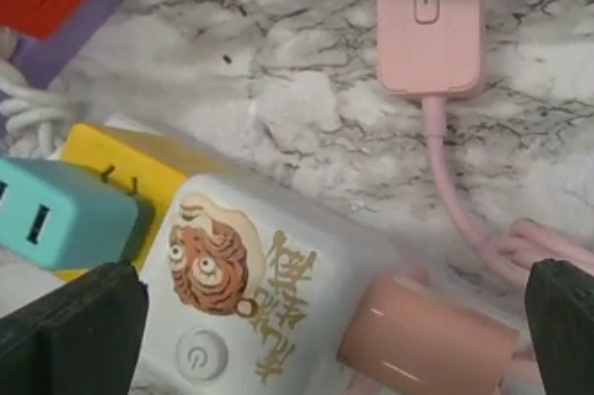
**Reading this photo right to left, which comes first, the white tiger-print cube @ (243, 294) or the pink strip?**
the pink strip

**Suppose the lens faces south horizontally: is the pink strip more to the east or west of the image centre?**
west

**In a mirror-image copy of this picture, where would the pink round plug be relative to the white tiger-print cube @ (243, 294): left or right?**
left

**If a grasp were aimed at the exact centre of this view, on which side of the gripper would the pink round plug be, left or right?**
right

